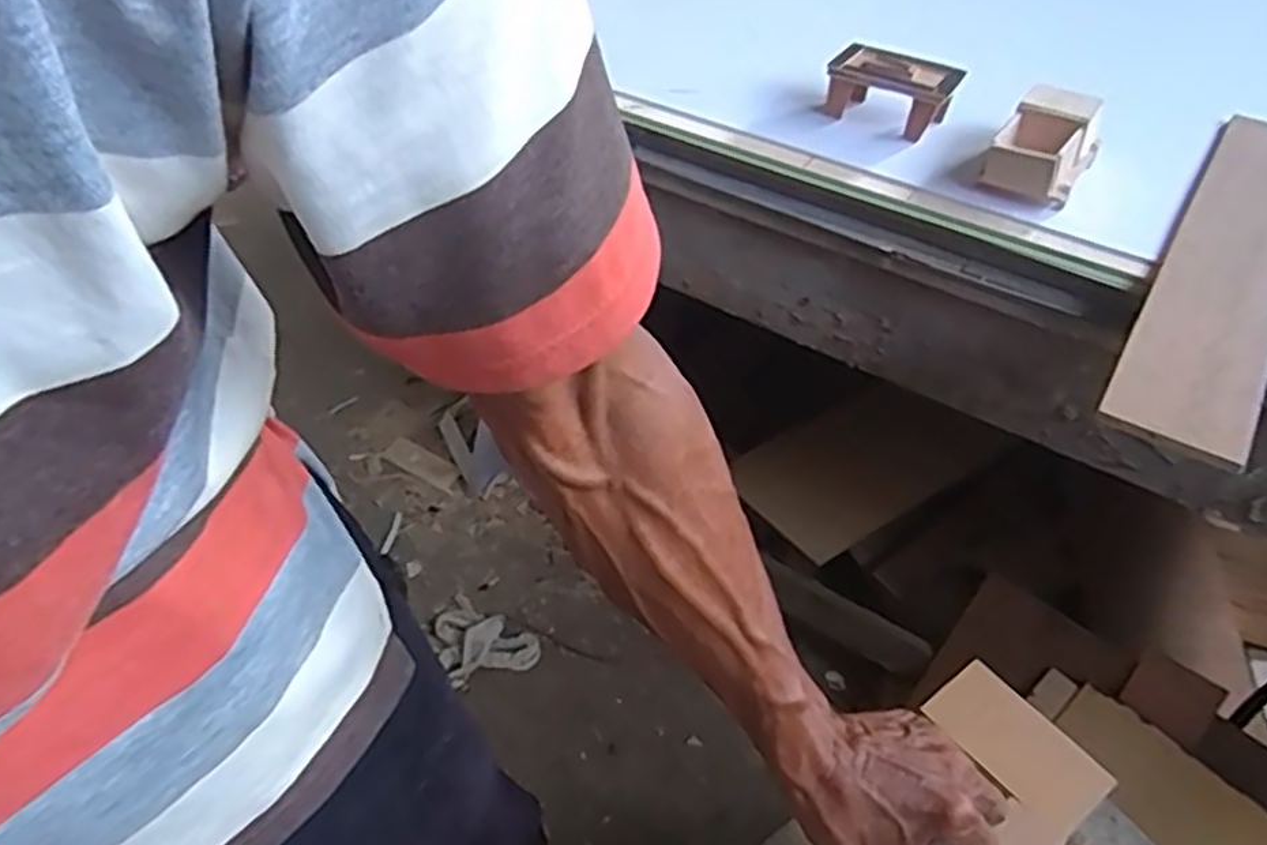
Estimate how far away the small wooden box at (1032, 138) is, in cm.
73.5
